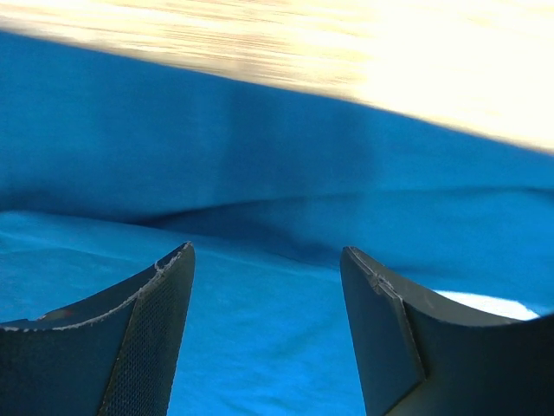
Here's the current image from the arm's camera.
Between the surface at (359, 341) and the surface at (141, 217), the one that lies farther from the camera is the surface at (141, 217).
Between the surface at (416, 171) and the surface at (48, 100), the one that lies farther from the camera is the surface at (416, 171).
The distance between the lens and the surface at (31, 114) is 15.6cm.
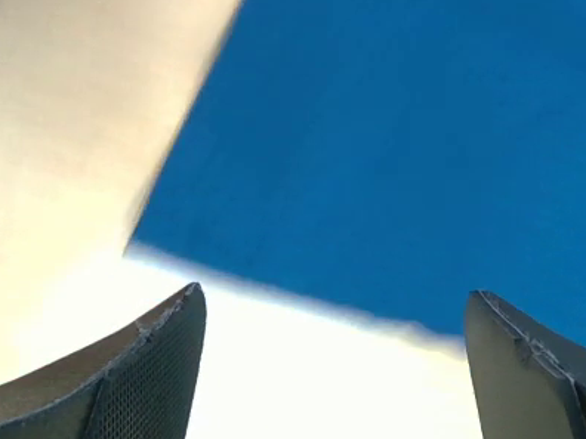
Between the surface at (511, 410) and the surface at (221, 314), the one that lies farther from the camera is the surface at (221, 314).
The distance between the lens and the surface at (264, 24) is 27.8cm.
